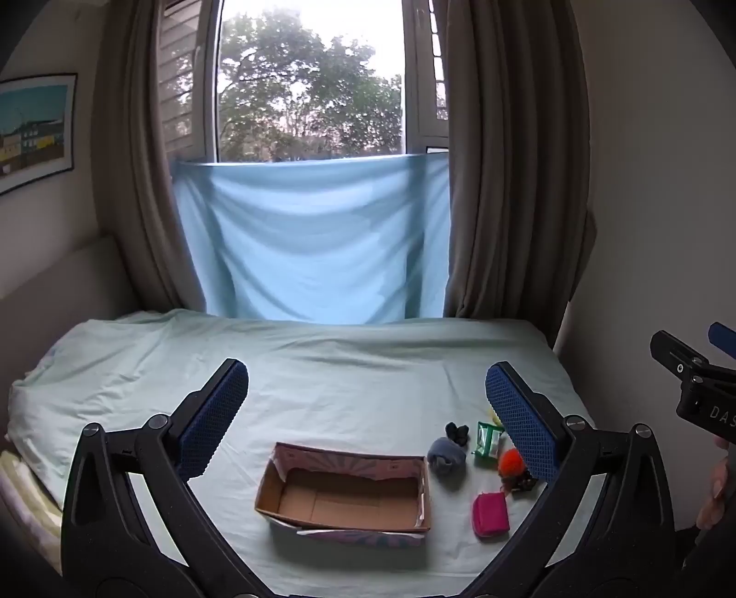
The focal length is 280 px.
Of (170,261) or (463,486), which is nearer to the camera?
(463,486)

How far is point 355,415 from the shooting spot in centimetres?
69.2

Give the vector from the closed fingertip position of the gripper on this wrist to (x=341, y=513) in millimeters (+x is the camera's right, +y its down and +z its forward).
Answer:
(-55, 423, 302)

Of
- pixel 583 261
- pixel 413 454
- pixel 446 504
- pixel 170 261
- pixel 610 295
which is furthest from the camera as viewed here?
pixel 170 261

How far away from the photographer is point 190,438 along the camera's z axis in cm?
6.6

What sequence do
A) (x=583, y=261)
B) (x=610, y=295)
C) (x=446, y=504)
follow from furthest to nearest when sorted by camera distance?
(x=583, y=261)
(x=610, y=295)
(x=446, y=504)

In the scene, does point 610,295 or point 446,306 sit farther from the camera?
point 446,306

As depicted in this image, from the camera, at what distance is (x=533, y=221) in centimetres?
88.7

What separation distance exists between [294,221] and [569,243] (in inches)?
42.75

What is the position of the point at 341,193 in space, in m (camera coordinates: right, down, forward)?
(-0.108, -0.367, 1.066)

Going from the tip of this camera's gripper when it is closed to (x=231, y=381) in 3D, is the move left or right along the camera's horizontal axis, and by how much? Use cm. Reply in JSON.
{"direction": "left", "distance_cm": 5.4}

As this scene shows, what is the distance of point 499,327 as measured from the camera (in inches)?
39.16

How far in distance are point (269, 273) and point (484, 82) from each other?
1.130 metres

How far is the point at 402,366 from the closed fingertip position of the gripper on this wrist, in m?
0.776

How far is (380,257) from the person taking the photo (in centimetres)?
115.9

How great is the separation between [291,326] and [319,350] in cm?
20.6

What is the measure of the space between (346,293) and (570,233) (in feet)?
3.120

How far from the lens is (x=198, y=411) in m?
0.076

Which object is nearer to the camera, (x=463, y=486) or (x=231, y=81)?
(x=463, y=486)

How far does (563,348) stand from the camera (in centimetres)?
92.6

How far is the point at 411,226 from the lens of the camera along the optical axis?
1.107m

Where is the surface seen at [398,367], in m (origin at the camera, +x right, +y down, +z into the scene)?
(0.092, 0.254, 0.864)

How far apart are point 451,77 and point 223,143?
98.8 cm

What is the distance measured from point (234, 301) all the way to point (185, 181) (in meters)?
0.652

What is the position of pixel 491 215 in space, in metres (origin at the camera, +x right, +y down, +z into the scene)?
(0.397, -0.231, 0.830)

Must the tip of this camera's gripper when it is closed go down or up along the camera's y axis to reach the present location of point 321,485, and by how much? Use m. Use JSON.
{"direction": "down", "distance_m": 0.392}

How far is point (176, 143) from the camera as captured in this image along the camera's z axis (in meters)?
1.008
